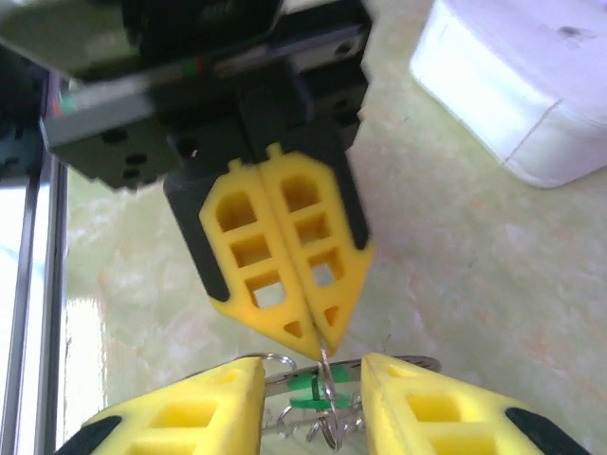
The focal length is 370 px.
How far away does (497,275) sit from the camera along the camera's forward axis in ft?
1.095

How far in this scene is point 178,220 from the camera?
0.100 metres

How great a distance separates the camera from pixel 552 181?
0.393 meters

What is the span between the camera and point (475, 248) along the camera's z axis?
1.137 ft

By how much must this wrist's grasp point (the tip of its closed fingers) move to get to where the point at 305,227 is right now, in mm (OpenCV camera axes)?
(-2, -37, 16)

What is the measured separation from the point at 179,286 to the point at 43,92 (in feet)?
0.828

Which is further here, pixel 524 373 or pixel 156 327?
pixel 524 373

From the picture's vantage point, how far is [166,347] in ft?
0.849

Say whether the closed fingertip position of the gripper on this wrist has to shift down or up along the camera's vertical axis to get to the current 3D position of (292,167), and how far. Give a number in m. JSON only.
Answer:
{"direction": "up", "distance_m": 0.054}

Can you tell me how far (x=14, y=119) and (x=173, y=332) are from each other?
0.259m

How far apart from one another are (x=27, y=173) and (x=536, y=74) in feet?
1.590

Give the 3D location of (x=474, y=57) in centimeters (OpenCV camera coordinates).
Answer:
(18.3, -18.5, 39.7)

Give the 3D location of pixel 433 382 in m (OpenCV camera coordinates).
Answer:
(0.026, 0.031, 0.074)

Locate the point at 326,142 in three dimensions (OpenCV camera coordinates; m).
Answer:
(0.006, -0.024, 0.105)

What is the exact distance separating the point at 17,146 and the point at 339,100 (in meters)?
0.331

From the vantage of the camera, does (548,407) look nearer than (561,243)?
Yes

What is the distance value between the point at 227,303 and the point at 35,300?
0.783 feet

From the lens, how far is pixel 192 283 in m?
0.287

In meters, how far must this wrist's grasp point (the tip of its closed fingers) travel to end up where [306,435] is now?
0.179

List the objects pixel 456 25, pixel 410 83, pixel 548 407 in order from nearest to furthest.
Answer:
pixel 548 407, pixel 456 25, pixel 410 83

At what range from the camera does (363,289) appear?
1.006 feet

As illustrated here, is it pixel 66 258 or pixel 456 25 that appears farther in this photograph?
pixel 456 25

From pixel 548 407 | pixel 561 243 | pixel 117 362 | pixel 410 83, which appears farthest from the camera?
pixel 410 83

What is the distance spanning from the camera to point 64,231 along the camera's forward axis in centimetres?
29.6

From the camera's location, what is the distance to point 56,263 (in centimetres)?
28.2

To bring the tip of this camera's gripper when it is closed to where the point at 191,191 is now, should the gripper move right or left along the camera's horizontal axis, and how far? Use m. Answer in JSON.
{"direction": "left", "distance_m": 0.033}

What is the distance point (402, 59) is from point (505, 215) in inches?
10.45
